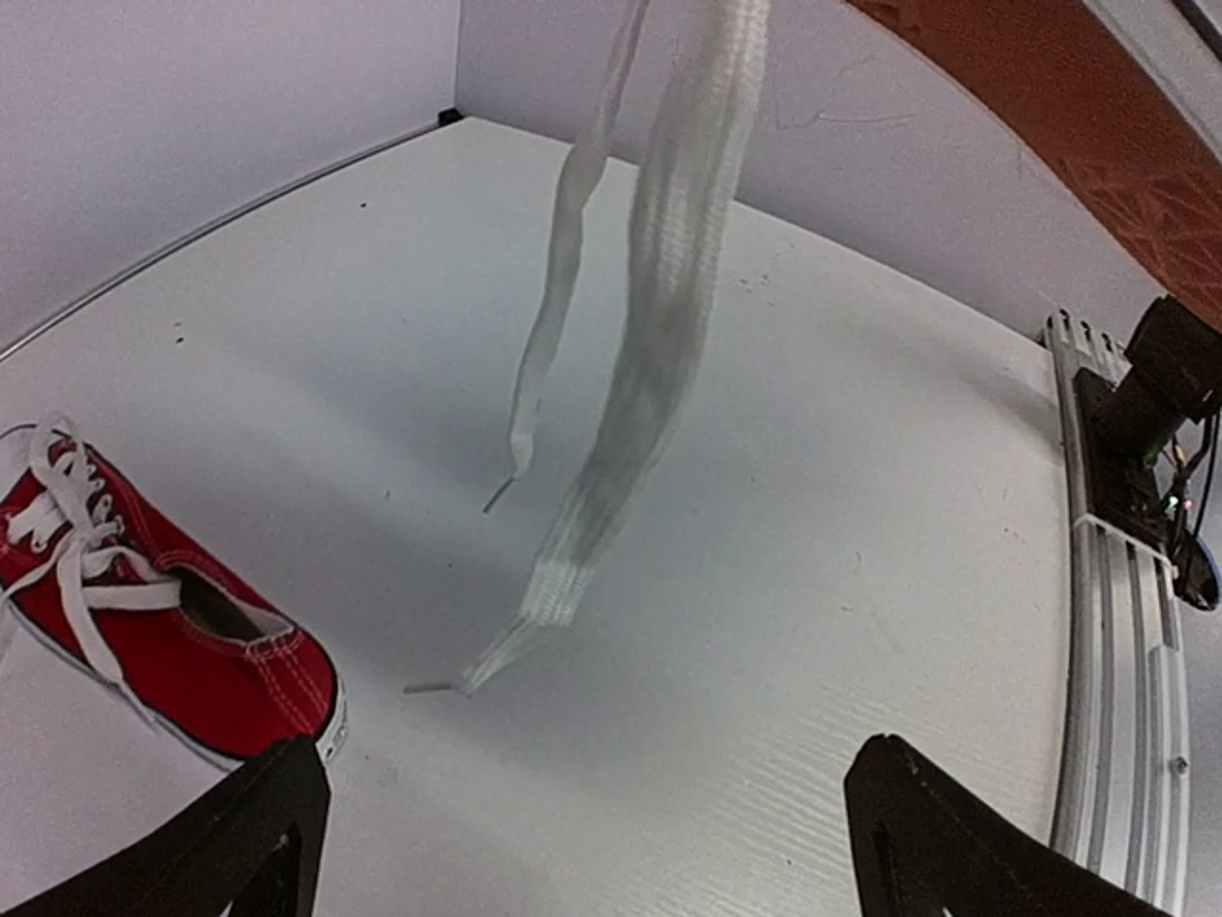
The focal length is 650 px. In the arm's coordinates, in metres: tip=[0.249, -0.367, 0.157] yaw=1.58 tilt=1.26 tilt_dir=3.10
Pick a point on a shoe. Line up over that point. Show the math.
Shoe: pixel (107, 583)
Where the gripper would land: (538, 892)
Offset right in the image ≈ -0.176 m
Offset up in the image ≈ 0.075 m
Image right, in the arm's axes = (cos(yaw), sin(yaw)) = (cos(1.58), sin(1.58)) = (-0.009, 1.000)
Image up, in the arm's axes = (-sin(yaw), cos(yaw)) = (-1.000, -0.009)
Move = offset right × image right + offset up × image up = -0.176 × (-0.009, 1.000) + 0.075 × (-1.000, -0.009) = (-0.073, -0.177) m
Target = tip + move = (0.249, -0.367) + (-0.073, -0.177) = (0.176, -0.544) m
Length of the move = √((-0.073)² + (-0.177)²) = 0.191 m
Lined up before moving (within 0.02 m)? 0.191 ≥ 0.02, so no
